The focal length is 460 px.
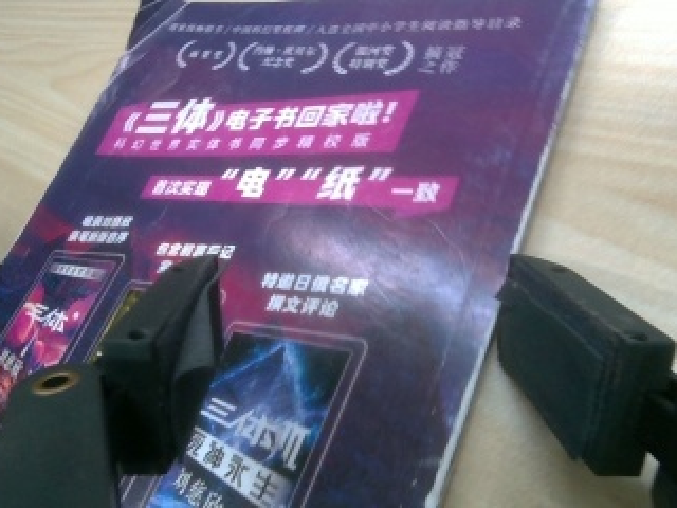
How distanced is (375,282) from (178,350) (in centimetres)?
4.4

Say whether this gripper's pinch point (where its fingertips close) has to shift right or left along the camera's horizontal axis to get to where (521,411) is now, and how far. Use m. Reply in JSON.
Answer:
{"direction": "right", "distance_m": 0.035}

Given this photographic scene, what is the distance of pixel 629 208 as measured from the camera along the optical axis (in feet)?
0.369

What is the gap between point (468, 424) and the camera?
103 mm

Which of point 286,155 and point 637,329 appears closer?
point 637,329

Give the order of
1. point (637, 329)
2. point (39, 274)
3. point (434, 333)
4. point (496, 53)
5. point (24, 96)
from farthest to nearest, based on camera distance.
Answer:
point (24, 96) > point (39, 274) > point (496, 53) > point (434, 333) > point (637, 329)

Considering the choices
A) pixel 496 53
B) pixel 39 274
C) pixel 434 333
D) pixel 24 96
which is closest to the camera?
pixel 434 333

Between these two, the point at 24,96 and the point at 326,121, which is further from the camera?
the point at 24,96

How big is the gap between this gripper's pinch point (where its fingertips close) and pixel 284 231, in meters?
0.025

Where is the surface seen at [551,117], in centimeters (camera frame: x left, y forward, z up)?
(-5.6, 12.5, 3.6)

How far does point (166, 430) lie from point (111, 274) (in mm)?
102

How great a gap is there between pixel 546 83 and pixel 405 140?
4.3 cm

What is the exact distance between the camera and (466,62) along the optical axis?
12.9 centimetres

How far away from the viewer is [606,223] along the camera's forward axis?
113mm

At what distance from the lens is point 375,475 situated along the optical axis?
8.3cm

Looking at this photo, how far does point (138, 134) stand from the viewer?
0.183m

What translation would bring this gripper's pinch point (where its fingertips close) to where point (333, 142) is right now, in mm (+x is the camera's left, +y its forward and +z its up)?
(6, 25, 40)

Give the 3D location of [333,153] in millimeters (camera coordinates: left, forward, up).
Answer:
(2, 135, 29)

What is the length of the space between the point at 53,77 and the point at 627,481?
319mm

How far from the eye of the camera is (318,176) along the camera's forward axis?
13.1cm

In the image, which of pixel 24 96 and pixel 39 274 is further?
pixel 24 96

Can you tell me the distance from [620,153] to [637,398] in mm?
77

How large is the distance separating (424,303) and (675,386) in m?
0.042

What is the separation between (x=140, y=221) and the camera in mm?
161

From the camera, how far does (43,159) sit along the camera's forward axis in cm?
22.6

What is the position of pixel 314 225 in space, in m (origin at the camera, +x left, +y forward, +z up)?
(0.006, 0.120, 0.007)

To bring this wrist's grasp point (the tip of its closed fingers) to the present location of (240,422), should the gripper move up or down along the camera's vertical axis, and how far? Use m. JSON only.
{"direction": "down", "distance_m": 0.031}
